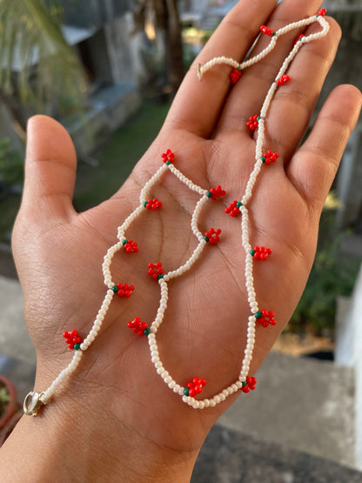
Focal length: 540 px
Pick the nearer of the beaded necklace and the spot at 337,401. The beaded necklace.
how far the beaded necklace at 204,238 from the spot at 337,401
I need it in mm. 127 mm.
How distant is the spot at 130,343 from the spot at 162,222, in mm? 53 mm.
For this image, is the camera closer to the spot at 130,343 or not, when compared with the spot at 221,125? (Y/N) Y.
